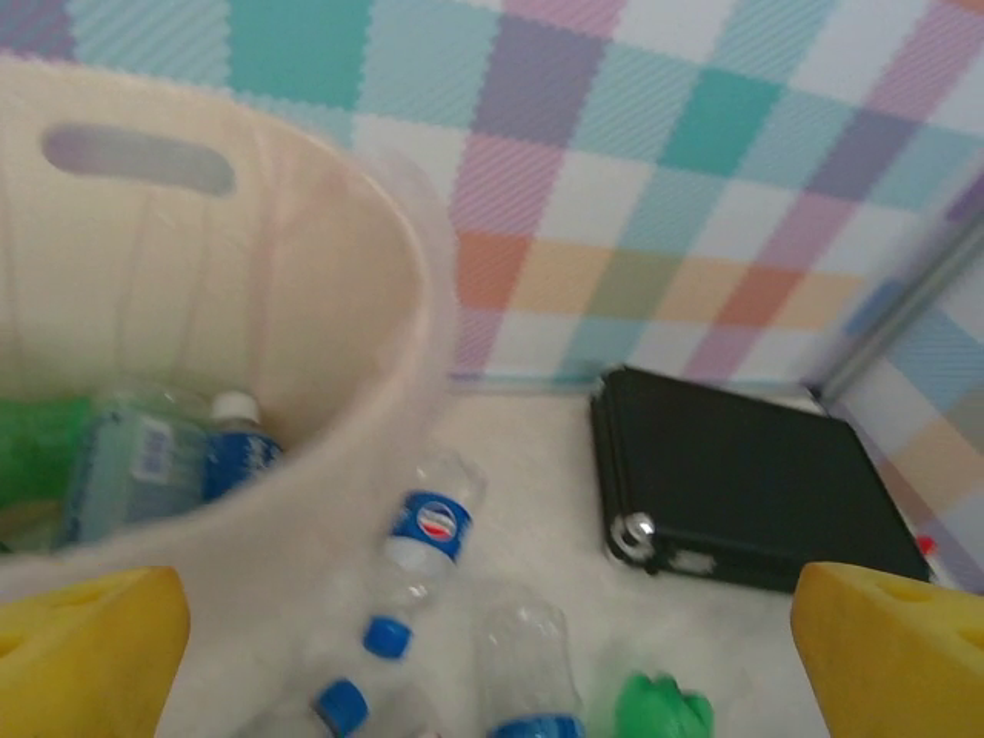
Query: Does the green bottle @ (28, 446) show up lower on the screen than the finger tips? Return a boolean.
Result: False
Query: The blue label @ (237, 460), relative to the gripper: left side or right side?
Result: left
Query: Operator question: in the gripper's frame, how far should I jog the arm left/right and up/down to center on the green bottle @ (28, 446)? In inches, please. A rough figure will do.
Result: left: 10 / down: 4
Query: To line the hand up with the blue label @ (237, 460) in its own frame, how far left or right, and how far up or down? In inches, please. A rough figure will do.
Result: left: 6 / down: 5
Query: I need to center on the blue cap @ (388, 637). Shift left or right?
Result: left
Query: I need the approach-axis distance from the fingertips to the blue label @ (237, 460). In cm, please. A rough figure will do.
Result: 22
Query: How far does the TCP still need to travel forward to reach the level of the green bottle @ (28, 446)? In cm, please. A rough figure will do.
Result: 21
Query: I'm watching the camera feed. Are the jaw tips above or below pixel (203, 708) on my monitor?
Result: Above
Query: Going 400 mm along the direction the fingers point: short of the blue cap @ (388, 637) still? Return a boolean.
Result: False
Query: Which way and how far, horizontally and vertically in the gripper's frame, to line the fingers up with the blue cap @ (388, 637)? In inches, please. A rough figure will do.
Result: left: 2 / down: 10
